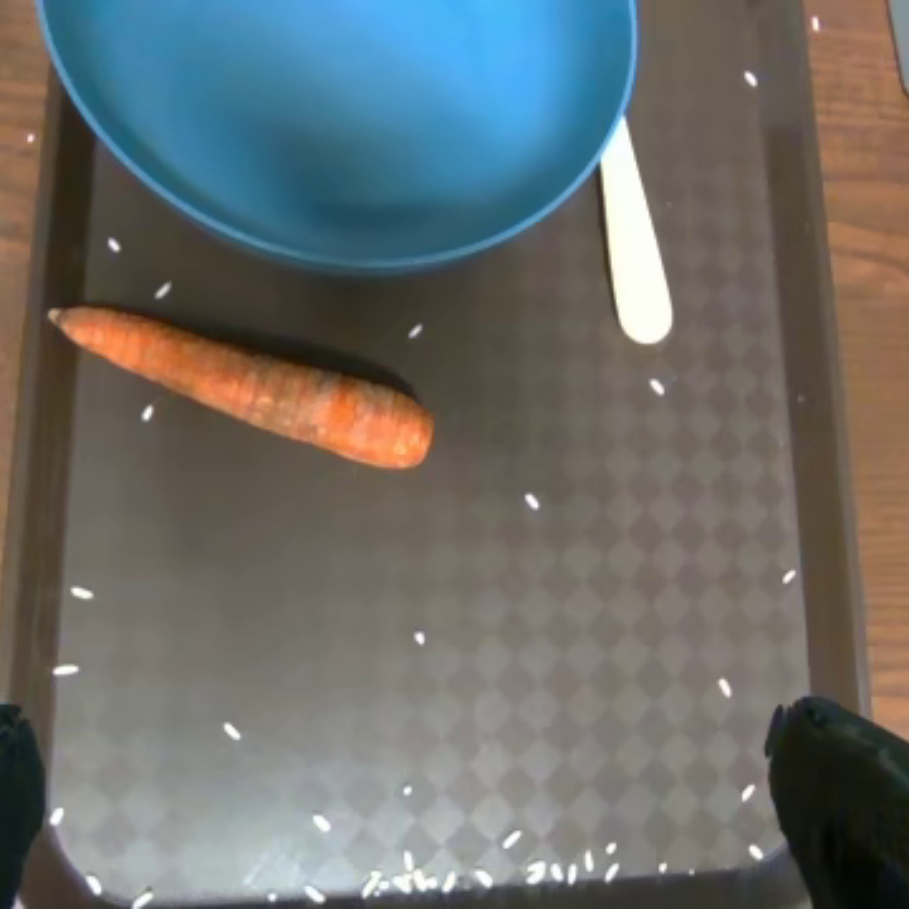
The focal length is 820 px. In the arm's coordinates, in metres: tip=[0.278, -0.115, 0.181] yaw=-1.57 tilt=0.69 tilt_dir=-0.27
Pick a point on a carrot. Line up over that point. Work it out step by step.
Carrot: at (311, 405)
Where the gripper would land: (275, 664)
Offset right in the image ≈ 0.007 m
Offset up in the image ≈ 0.083 m
Image right, in the arm's axes = (cos(yaw), sin(yaw)) = (cos(-1.57), sin(-1.57)) = (0.001, -1.000)
Image up, in the arm's axes = (-sin(yaw), cos(yaw)) = (1.000, 0.001)
Move = offset right × image right + offset up × image up = 0.007 × (0.001, -1.000) + 0.083 × (1.000, 0.001) = (0.083, -0.007) m
Target = tip + move = (0.278, -0.115) + (0.083, -0.007) = (0.361, -0.122) m
Length of the move = √(0.083² + (-0.007)²) = 0.083 m
Lined up to begin with (within 0.02 m)? 0.083 ≥ 0.02, so no
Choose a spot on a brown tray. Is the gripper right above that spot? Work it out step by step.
Brown tray: at (273, 559)
Where the gripper would land: (275, 664)
Offset right in the image ≈ -0.002 m
Offset up in the image ≈ 0.035 m
Image right, in the arm's axes = (cos(yaw), sin(yaw)) = (cos(-1.57), sin(-1.57)) = (0.001, -1.000)
Image up, in the arm's axes = (-sin(yaw), cos(yaw)) = (1.000, 0.001)
Move = offset right × image right + offset up × image up = -0.002 × (0.001, -1.000) + 0.035 × (1.000, 0.001) = (0.035, 0.002) m
Target = tip + move = (0.278, -0.115) + (0.035, 0.002) = (0.313, -0.113) m
Length of the move = √(0.035² + 0.002²) = 0.035 m
Lined up (within 0.02 m)? 0.035 ≥ 0.02, so no
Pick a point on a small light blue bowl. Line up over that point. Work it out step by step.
Small light blue bowl: at (362, 130)
Where the gripper would land: (275, 664)
Offset right in the image ≈ 0.024 m
Offset up in the image ≈ 0.199 m
Image right, in the arm's axes = (cos(yaw), sin(yaw)) = (cos(-1.57), sin(-1.57)) = (0.001, -1.000)
Image up, in the arm's axes = (-sin(yaw), cos(yaw)) = (1.000, 0.001)
Move = offset right × image right + offset up × image up = 0.024 × (0.001, -1.000) + 0.199 × (1.000, 0.001) = (0.199, -0.024) m
Target = tip + move = (0.278, -0.115) + (0.199, -0.024) = (0.477, -0.139) m
Length of the move = √(0.199² + (-0.024)²) = 0.200 m
Lined up to begin with (within 0.02 m)? 0.200 ≥ 0.02, so no
